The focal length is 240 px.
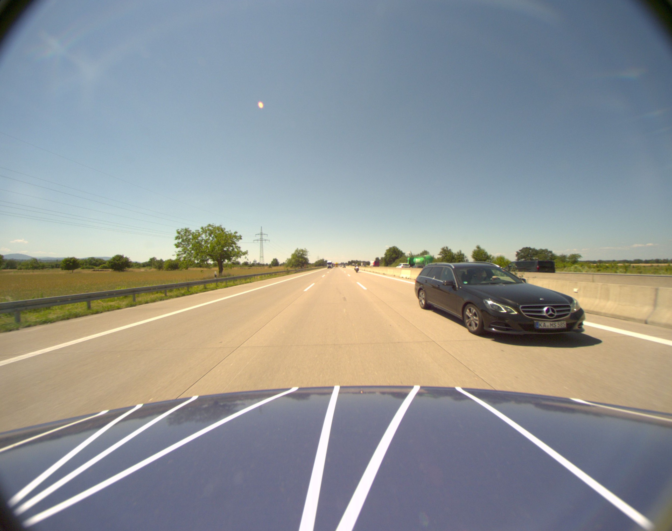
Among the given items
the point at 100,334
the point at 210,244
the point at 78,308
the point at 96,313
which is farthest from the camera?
the point at 210,244

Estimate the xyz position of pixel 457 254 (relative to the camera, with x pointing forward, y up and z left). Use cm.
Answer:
(6390, 359, -3271)

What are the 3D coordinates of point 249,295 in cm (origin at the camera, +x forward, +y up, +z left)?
(1363, -160, 510)

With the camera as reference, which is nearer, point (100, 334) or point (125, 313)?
point (100, 334)

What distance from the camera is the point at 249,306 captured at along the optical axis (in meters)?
10.0

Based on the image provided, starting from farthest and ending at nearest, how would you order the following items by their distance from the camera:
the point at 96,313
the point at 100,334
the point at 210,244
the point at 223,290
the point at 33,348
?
the point at 210,244
the point at 223,290
the point at 96,313
the point at 100,334
the point at 33,348

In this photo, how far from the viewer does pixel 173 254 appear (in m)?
33.3

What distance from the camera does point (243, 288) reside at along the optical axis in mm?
18436

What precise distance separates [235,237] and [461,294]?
34028 mm

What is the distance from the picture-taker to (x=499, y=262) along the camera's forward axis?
44892 mm

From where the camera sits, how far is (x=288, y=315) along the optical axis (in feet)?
26.0

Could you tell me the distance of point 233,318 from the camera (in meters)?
7.90

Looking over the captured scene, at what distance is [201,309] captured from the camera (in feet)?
31.9

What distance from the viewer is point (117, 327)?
7.07 meters

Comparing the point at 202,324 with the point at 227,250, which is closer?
the point at 202,324

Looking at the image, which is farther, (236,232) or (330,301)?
(236,232)

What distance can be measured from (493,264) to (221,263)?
50560 mm

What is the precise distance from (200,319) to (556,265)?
92.4 ft

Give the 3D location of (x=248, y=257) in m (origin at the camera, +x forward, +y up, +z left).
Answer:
(43.93, 1.98, 16.59)

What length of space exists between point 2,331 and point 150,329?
3.74 metres

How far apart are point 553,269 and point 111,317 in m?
31.2

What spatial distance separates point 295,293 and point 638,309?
12857mm

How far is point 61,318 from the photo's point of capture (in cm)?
791
